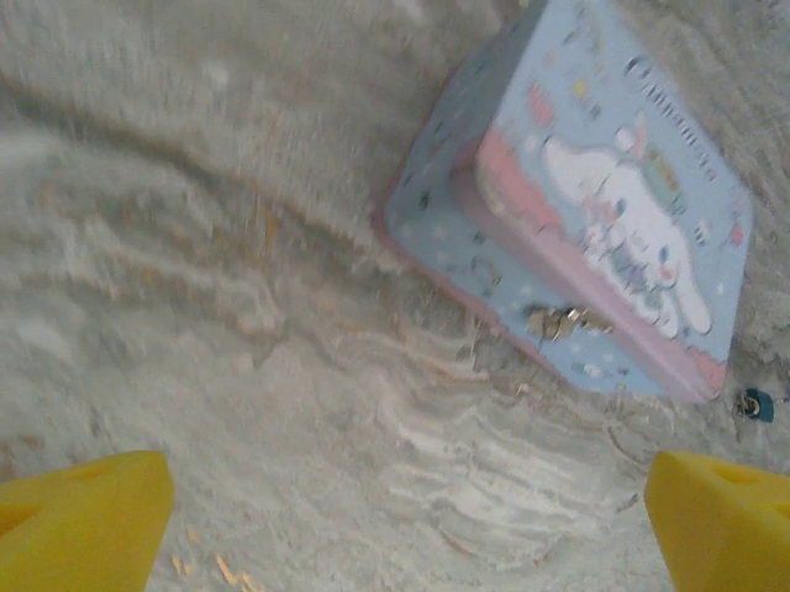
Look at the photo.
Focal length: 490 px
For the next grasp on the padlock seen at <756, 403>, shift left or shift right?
right
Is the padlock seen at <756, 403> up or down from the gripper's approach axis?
down
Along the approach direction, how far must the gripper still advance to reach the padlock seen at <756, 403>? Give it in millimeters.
260 millimeters
